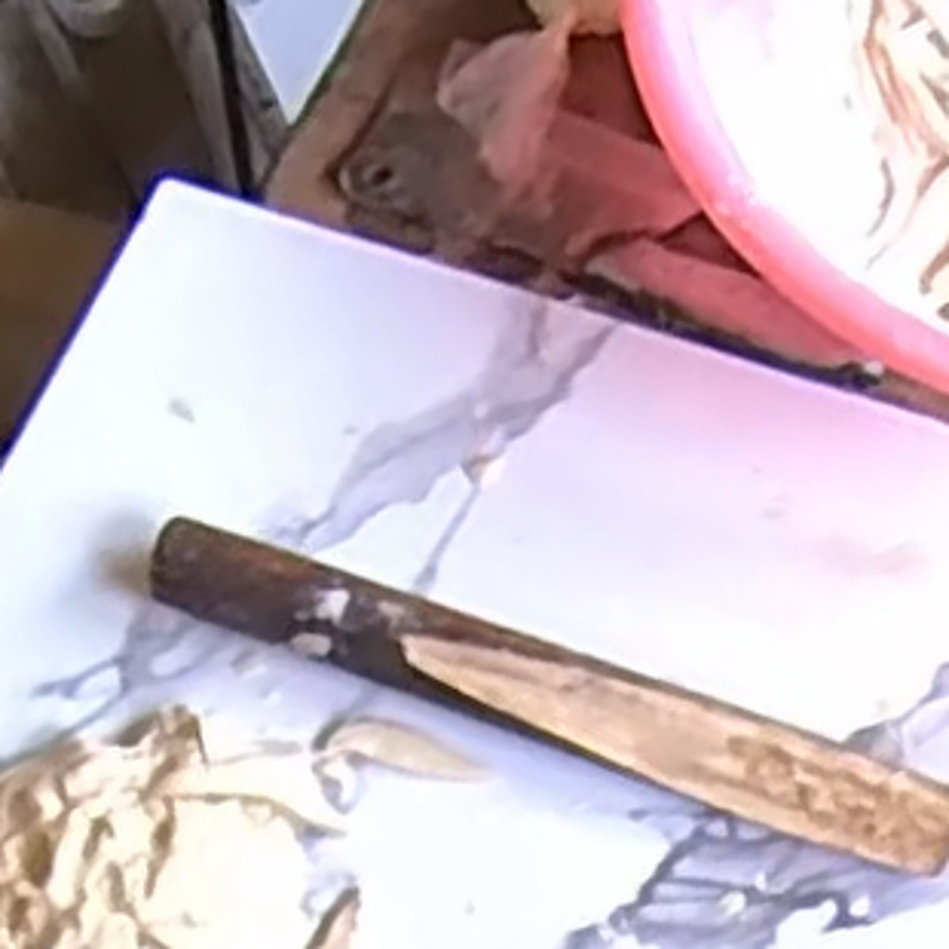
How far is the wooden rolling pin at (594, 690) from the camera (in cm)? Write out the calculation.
Edges: (150, 551), (948, 840)
Real size ≈ 31.1 cm
Size in the image = √((948 - 150)² + (840 - 551)²) = 849 px
Focal length ≈ 1880 px
Depth = focal length × real size / size in the image = 1880 × 31.1 / 849 = 68.9 cm
